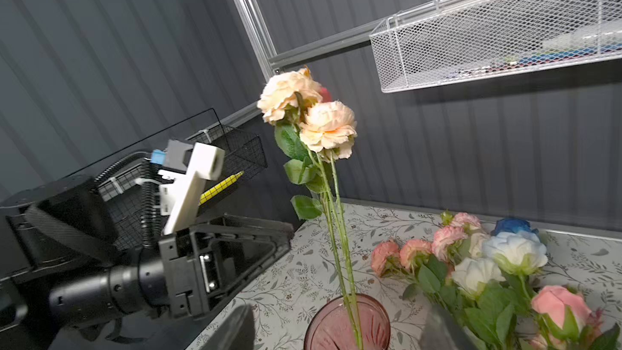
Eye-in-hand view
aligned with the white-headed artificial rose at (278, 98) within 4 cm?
no
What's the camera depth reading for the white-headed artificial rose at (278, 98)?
30.3 cm
